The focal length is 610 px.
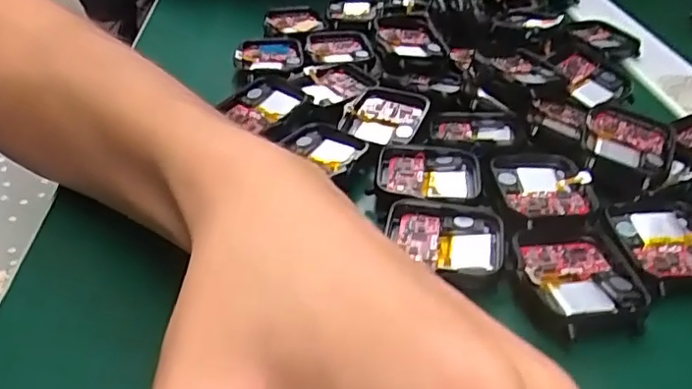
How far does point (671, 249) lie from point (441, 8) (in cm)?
20.7

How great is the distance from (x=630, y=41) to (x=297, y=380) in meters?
0.337

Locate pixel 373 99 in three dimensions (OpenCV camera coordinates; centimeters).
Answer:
(1.3, -4.7, 30.1)

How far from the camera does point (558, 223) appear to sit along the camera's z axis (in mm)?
227

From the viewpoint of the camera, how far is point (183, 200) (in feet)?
0.555

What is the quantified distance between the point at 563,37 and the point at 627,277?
0.209m

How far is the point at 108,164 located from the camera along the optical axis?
20.7cm

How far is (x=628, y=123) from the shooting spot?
0.270 meters

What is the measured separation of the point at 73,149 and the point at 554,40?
0.917 ft

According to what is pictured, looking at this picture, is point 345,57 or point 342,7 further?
point 342,7

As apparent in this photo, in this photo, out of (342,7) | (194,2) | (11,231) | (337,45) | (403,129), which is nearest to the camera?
(403,129)

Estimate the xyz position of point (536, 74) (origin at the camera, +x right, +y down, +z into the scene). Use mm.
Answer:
(97, -61, 309)

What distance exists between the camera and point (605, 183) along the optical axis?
0.246m

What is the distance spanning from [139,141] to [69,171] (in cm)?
5.5

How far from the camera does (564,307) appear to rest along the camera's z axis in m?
0.194

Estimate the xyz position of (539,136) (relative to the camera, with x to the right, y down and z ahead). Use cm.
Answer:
(8.7, -2.6, 27.4)

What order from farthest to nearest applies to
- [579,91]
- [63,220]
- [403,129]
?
[579,91] → [403,129] → [63,220]

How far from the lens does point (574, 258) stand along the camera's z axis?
0.214 m

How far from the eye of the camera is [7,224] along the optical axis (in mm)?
1416

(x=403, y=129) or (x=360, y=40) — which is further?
(x=360, y=40)

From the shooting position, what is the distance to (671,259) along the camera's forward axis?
21.6 cm

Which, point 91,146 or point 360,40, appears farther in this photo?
point 360,40

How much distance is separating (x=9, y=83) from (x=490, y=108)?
8.31 inches
